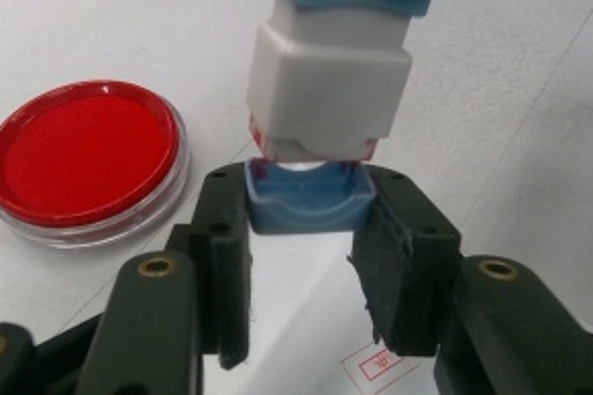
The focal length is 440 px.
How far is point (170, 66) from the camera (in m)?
0.22
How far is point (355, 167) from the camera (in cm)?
8.6
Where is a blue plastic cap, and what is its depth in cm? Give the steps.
Position in the image: (312, 200)
Opposite edges: (249, 196), (373, 196)
Span in pixels = 373 - 249 = 124 px
True span ≈ 2.4 cm
Distance from the camera = focal length · true span / span in pixels = 440 · 2.4 / 124 = 8.5 cm
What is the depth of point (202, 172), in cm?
18.5
